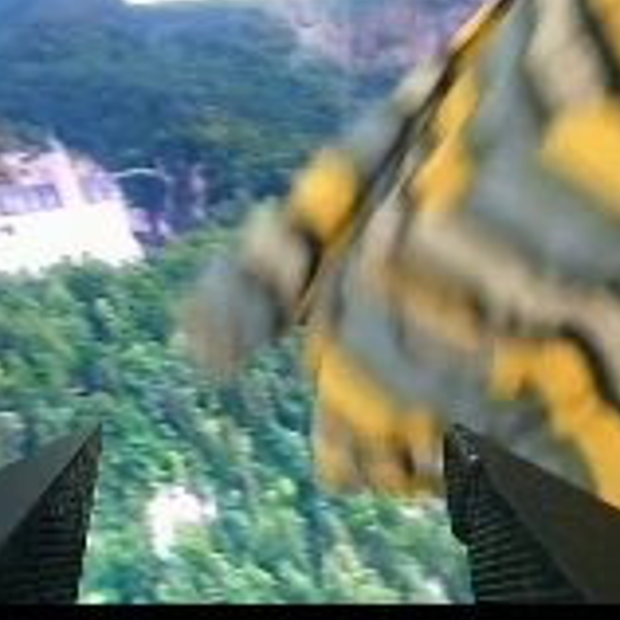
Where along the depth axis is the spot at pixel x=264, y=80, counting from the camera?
Roughly 72.3 centimeters
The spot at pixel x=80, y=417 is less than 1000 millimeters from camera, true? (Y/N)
Y
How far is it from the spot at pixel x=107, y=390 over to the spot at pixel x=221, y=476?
Roughly 8.4 centimeters
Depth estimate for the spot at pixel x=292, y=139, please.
Roughly 70.1 centimeters
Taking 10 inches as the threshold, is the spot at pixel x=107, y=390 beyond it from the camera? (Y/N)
Y
